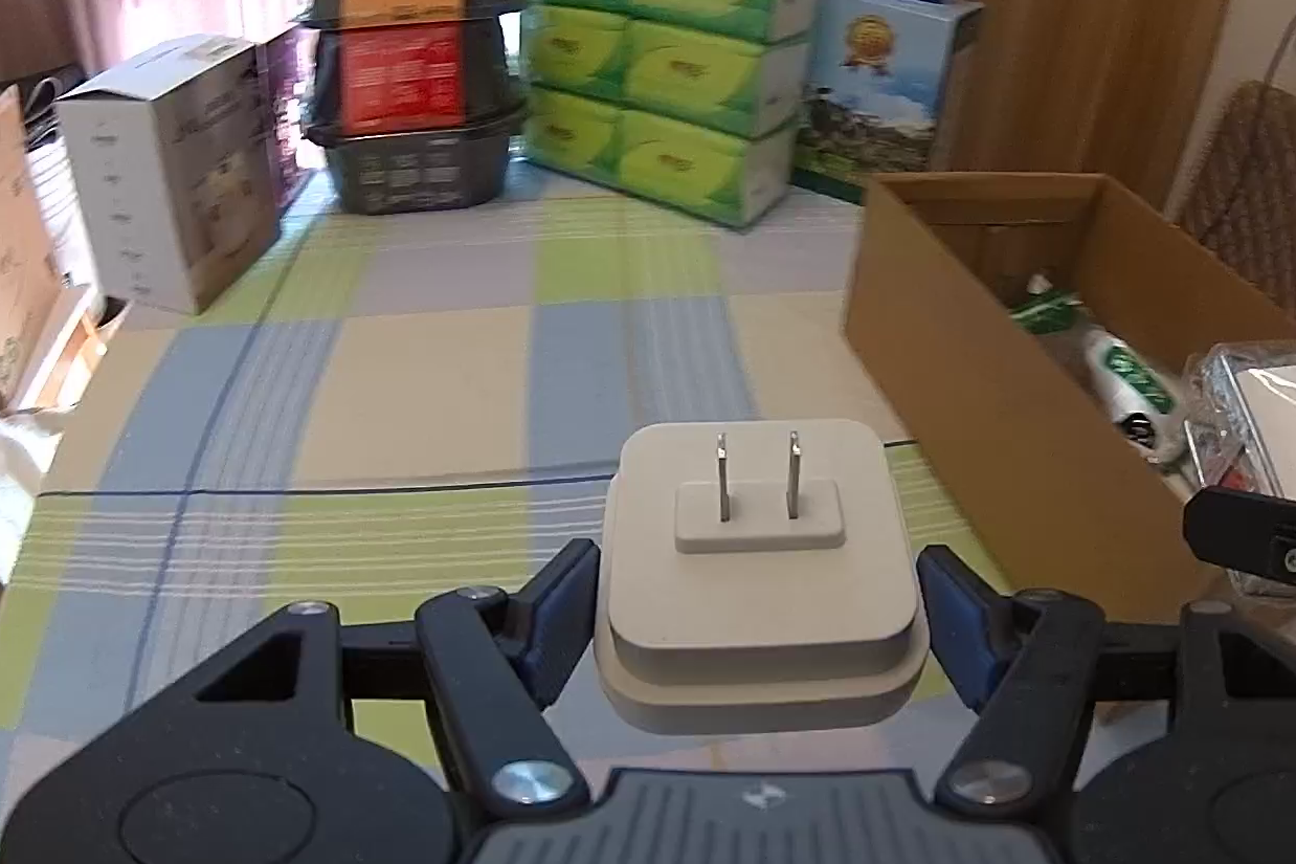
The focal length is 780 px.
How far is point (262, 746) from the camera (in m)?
0.06
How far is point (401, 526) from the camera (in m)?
0.38
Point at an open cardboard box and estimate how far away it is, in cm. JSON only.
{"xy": [966, 373], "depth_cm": 41.3}
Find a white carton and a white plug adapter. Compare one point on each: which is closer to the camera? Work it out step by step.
White carton: at (161, 162), depth ≈ 41.1 cm
White plug adapter: at (756, 571), depth ≈ 12.8 cm
Comparison: 12.8 < 41.1
Closer to the camera: white plug adapter
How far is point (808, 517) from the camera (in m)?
0.14
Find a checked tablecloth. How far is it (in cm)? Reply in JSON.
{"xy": [442, 383], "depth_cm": 47.7}
